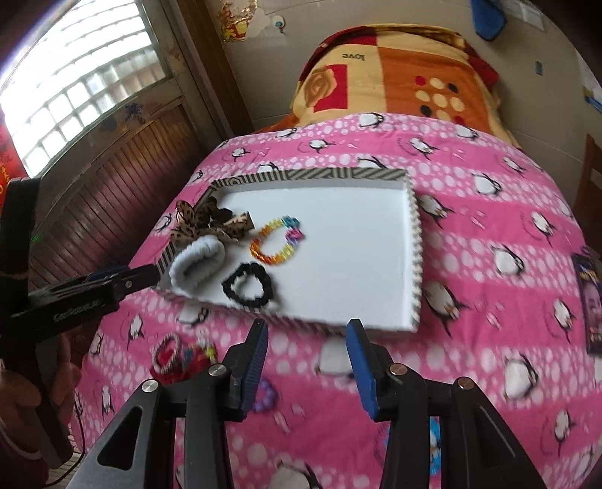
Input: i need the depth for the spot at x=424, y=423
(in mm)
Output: 49 mm.
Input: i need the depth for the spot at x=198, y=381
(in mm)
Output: 67 mm.
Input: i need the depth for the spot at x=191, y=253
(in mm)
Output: 266 mm.
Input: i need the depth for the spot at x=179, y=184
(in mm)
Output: 593 mm.
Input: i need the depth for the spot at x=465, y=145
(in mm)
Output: 300 mm.
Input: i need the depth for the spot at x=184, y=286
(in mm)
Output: 265 mm.
